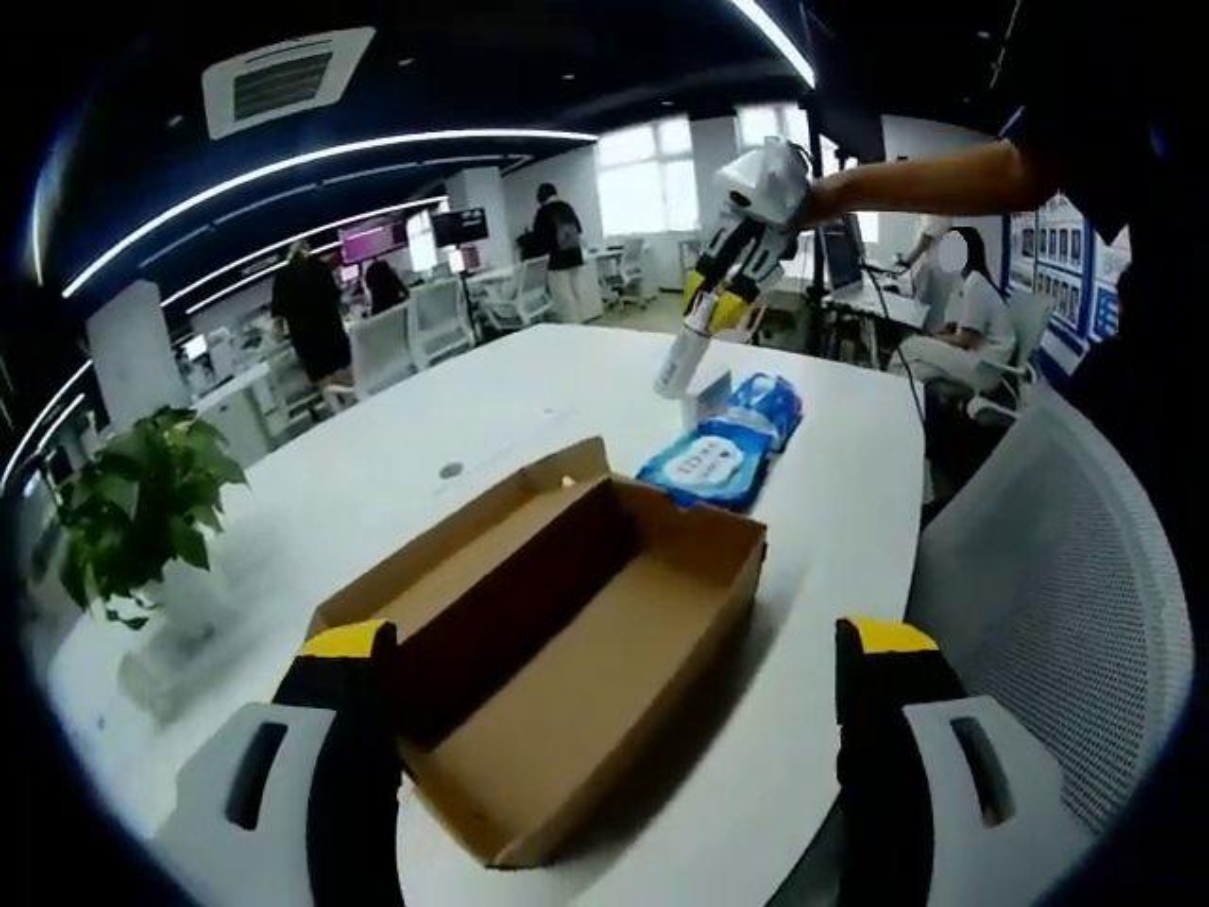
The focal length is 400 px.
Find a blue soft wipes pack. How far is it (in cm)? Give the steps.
Position in the image: (715, 463)
Edge pixels: (662, 452), (761, 477)
Span in pixels = √((761 − 662)² + (477 − 452)²) = 102 px
Physical span ≈ 12.1 cm
Depth = focal length × physical span ÷ span in pixels = 400 × 12.1 ÷ 102 = 47.5 cm
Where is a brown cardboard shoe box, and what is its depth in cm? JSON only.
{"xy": [560, 613], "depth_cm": 33.0}
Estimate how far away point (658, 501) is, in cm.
33.9
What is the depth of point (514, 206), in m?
6.02
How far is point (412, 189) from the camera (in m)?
5.05
